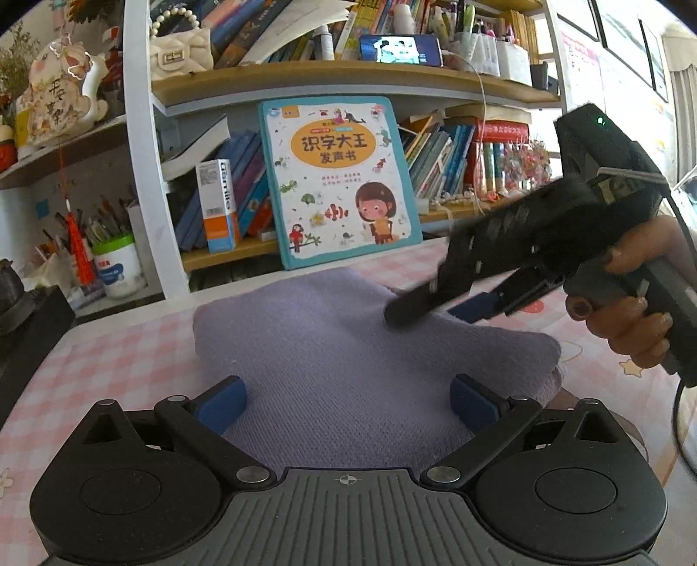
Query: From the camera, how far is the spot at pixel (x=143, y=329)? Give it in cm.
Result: 35.5 centimetres
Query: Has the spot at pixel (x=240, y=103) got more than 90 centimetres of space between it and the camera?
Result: no
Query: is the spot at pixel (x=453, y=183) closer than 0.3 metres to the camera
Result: no
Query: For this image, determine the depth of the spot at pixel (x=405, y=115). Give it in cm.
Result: 68.2 centimetres
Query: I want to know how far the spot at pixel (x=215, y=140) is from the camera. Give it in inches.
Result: 17.0 inches
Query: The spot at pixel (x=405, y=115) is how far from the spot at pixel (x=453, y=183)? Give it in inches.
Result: 8.1 inches
